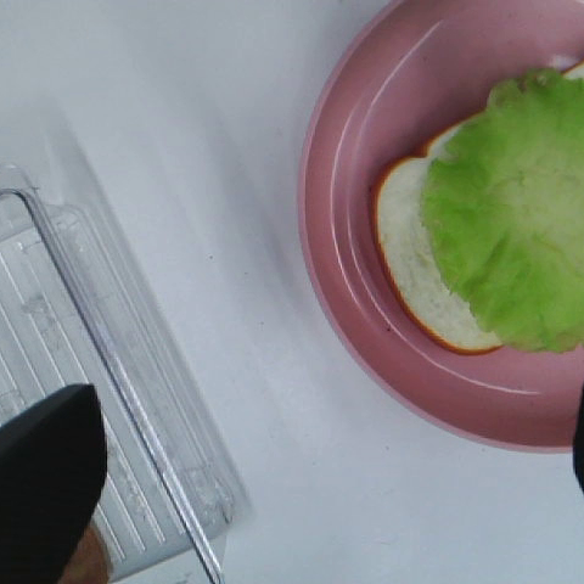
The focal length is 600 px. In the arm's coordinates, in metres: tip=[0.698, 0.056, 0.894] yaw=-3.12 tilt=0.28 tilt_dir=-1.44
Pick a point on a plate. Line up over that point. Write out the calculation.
Plate: pixel (419, 72)
Spot straight below the gripper: (343, 310)
Offset right in the picture ≈ 0.031 m
Offset up in the picture ≈ 0.106 m
Picture right, in the arm's axes = (cos(yaw), sin(yaw)) = (cos(-3.12), sin(-3.12)) = (-1.000, -0.022)
Picture up, in the arm's axes = (-sin(yaw), cos(yaw)) = (0.022, -1.000)
Move = offset right · picture right + offset up · picture up = 0.031 · (-1.000, -0.022) + 0.106 · (0.022, -1.000) = (-0.029, -0.107) m
Goal = tip + move = (0.698, 0.056) + (-0.029, -0.107) = (0.669, -0.051) m
Length of the move = √((-0.029)² + (-0.107)²) = 0.111 m
Lined up before moving (within 0.02 m)? 0.111 ≥ 0.02, so no
